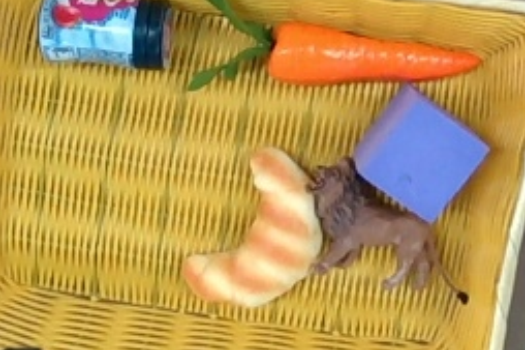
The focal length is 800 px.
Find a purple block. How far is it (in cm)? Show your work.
Pixel: (416, 154)
Opposite edges: (377, 122), (460, 187)
Apparent size = √((460 - 377)² + (187 - 122)²) = 105 px
Physical size ≈ 6.6 cm
Depth = focal length · physical size / apparent size = 800 · 6.6 / 105 = 50.3 cm
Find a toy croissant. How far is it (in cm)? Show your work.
Pixel: (275, 257)
Opposite edges: (224, 302), (305, 174)
Apparent size = √((305 - 224)² + (302 - 174)²) = 151 px
Physical size ≈ 10.6 cm
Depth = focal length · physical size / apparent size = 800 · 10.6 / 151 = 56.2 cm
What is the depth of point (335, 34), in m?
0.533
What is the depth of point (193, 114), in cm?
56.5
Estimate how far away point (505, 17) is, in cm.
50.1
